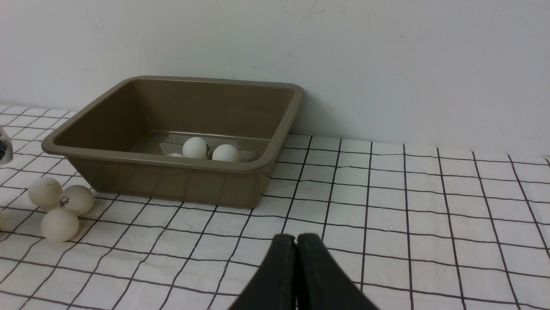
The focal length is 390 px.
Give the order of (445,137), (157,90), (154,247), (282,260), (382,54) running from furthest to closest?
(157,90) → (445,137) → (382,54) → (154,247) → (282,260)

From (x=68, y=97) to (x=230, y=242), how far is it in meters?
0.495

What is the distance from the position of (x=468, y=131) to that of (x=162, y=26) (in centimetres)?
48.5

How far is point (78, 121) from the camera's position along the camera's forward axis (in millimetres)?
533

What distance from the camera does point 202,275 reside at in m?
0.418

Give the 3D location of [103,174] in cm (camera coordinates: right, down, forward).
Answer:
(-23.2, 1.5, 50.4)

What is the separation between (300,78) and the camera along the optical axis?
1.945 feet

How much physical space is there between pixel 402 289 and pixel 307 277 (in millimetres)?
337

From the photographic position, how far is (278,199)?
517 millimetres

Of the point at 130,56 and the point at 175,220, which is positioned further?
the point at 130,56

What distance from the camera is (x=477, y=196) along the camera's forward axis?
0.503m

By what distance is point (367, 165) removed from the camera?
571 mm

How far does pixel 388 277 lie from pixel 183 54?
17.68 inches

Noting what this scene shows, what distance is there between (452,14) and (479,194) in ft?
0.755

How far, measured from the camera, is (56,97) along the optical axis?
2.455 feet

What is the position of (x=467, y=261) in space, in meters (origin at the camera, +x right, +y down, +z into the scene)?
(0.196, 0.106, 0.417)

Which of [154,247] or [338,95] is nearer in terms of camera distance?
[154,247]

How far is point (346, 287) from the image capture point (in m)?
0.084

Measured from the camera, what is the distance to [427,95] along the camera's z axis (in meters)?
0.557

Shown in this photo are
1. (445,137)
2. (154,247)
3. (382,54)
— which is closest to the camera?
(154,247)

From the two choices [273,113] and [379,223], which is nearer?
[379,223]

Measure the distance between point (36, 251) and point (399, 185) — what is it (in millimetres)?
461

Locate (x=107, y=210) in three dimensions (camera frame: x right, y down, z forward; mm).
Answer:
(-232, 64, 517)
